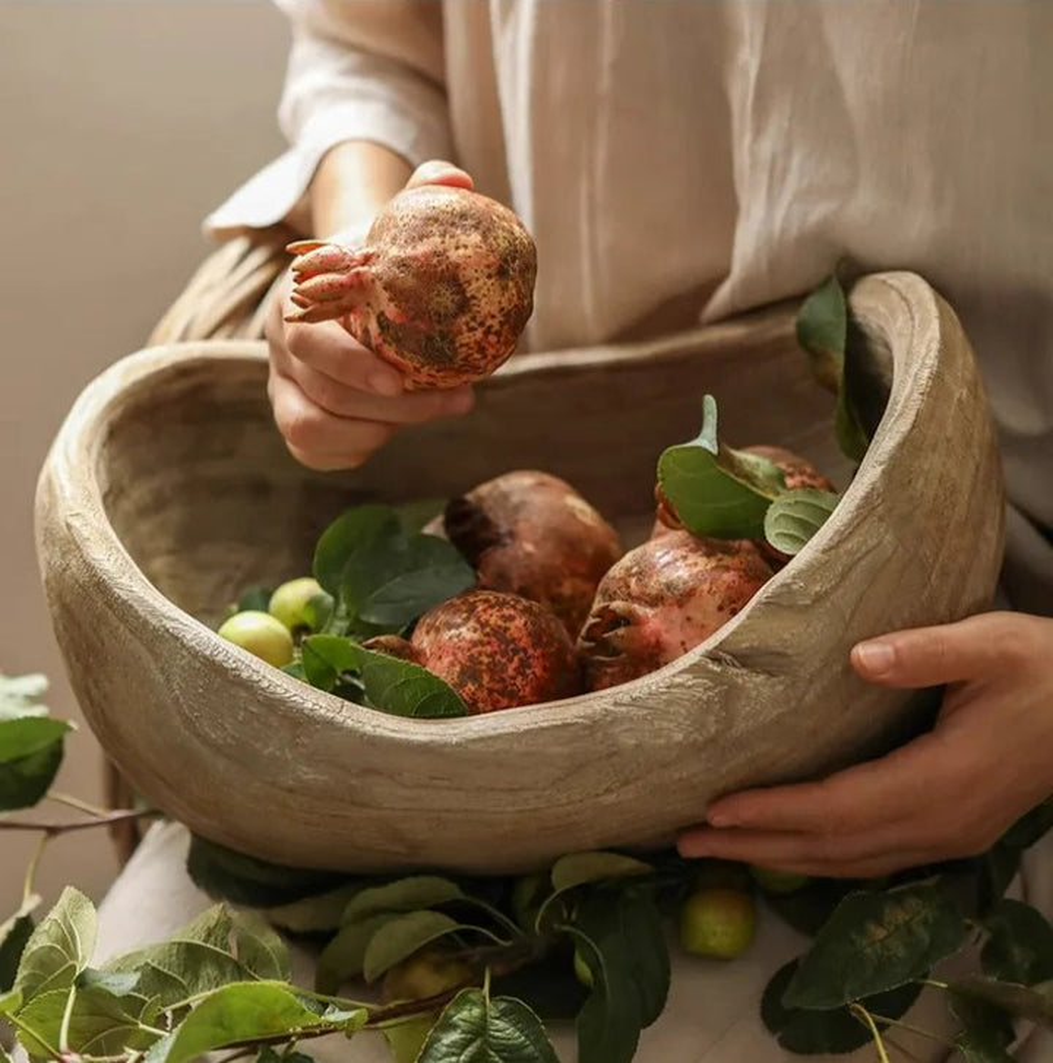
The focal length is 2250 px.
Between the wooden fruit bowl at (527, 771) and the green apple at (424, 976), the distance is 4.2 inches.
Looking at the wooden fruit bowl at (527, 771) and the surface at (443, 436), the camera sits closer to the wooden fruit bowl at (527, 771).
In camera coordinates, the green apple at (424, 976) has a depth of 33.3 inches.
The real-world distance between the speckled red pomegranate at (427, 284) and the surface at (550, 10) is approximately 8.2 inches.
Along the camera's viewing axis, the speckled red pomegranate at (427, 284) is 32.6 inches out.
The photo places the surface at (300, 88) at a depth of 45.8 inches.
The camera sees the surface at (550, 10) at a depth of 38.5 inches.
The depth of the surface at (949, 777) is 32.3 inches.
